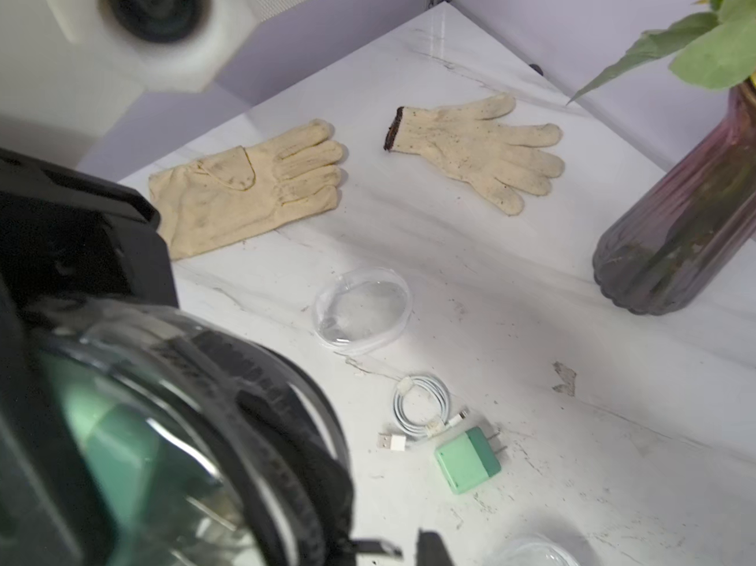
**Question:** If the wrist camera were remounted upside down, on which side of the mint-green adapter at pixel (118, 441) would the gripper show up in its photos, right or left?
**Answer:** Left

**Question:** For the mint-green adapter at pixel (118, 441) to be kept by the crop, which half of the frame should be trimmed off, right or left?
**Answer:** Right

